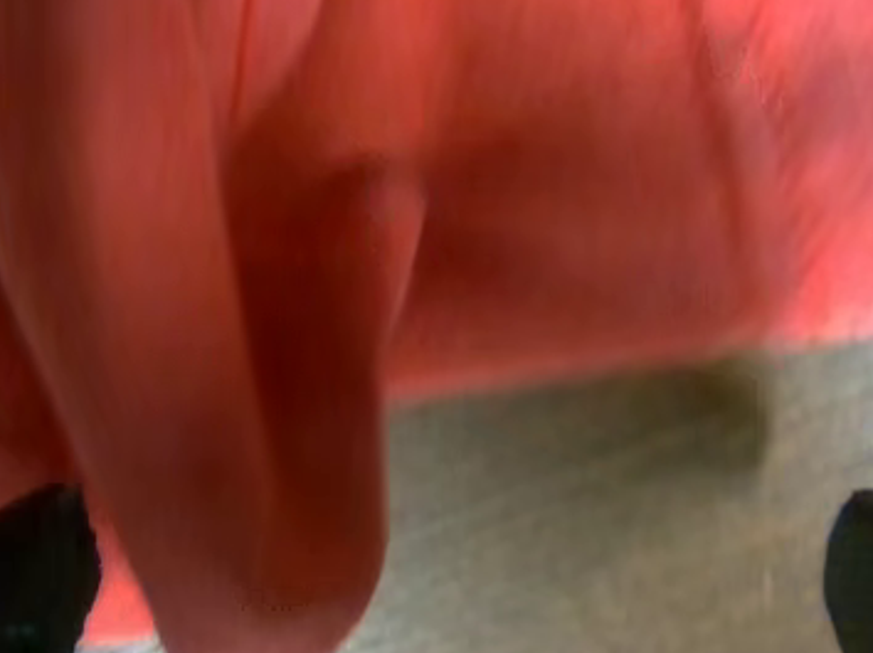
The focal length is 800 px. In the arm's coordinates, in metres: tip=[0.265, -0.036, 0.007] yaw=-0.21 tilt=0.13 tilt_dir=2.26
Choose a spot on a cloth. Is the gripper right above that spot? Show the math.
Cloth: pixel (252, 114)
Going straight down, the gripper lands at: (475, 437)
Gap right in the picture ≈ -0.027 m
Gap up in the picture ≈ 0.046 m
Picture right, in the arm's axes = (cos(yaw), sin(yaw)) = (cos(-0.21), sin(-0.21)) = (0.978, -0.208)
Picture up, in the arm's axes = (-sin(yaw), cos(yaw)) = (0.208, 0.978)
Move = gap right · picture right + gap up · picture up = -0.027 · (0.978, -0.208) + 0.046 · (0.208, 0.978) = (-0.017, 0.051) m
New position = tip + move = (0.265, -0.036) + (-0.017, 0.051) = (0.248, 0.015) m
Length of the move = √((-0.017)² + 0.051²) = 0.054 m
Lined up (within 0.02 m)? 0.054 ≥ 0.02, so no
